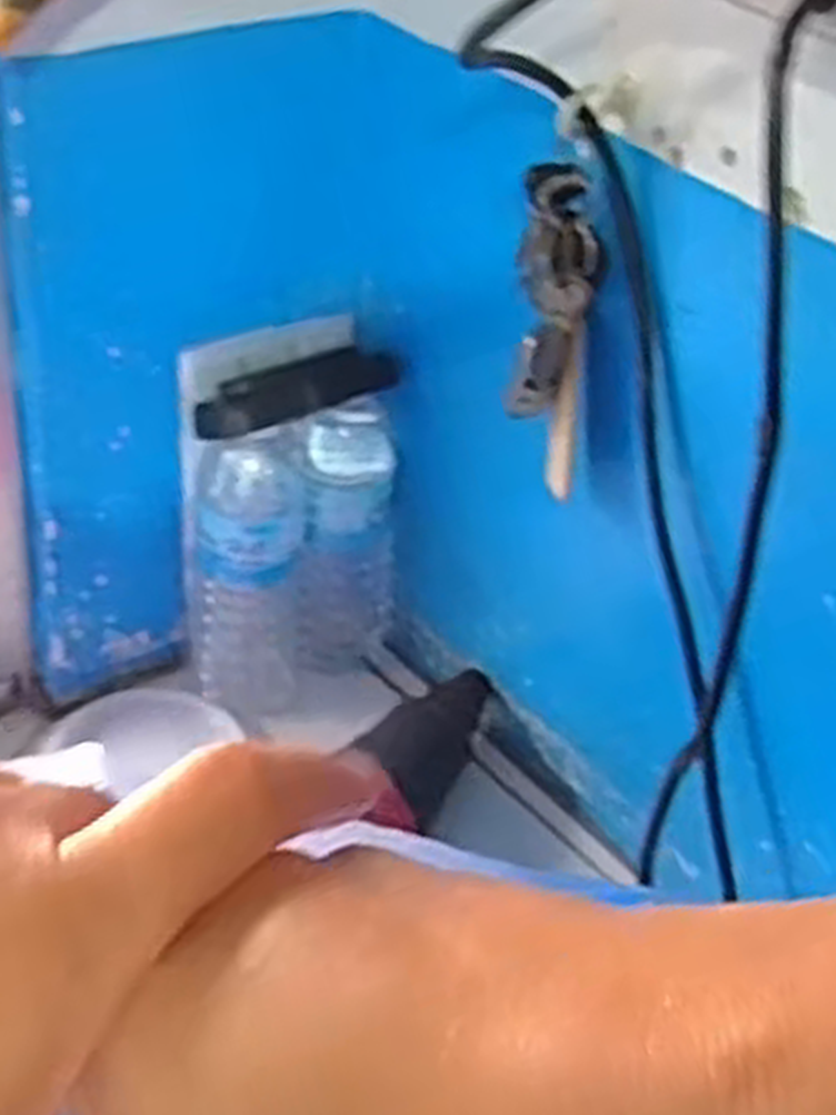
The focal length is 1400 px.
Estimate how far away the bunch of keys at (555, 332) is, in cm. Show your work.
Endpoints: (583, 169), (548, 495)
Physical span ≈ 15.0 cm
Apparent span = √((583 − 548)² + (495 − 169)²) = 328 px
Depth = focal length × physical span ÷ apparent span = 1400 × 15.0 ÷ 328 = 64.0 cm
